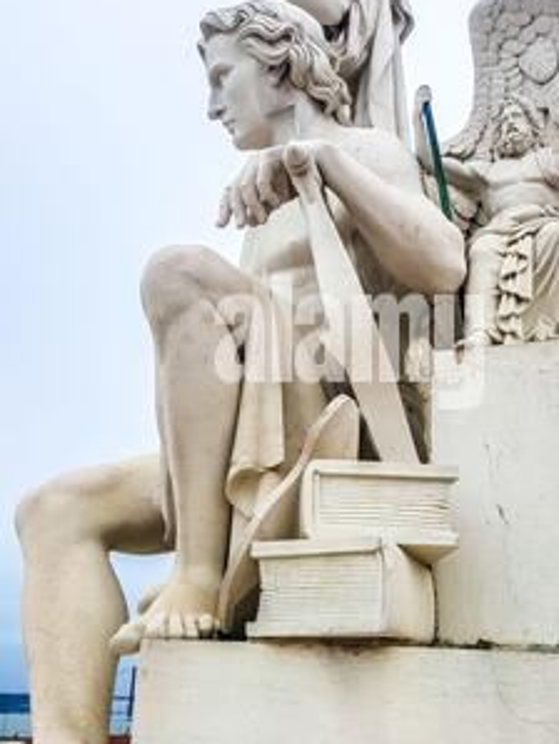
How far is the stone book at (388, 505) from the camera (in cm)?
234.4
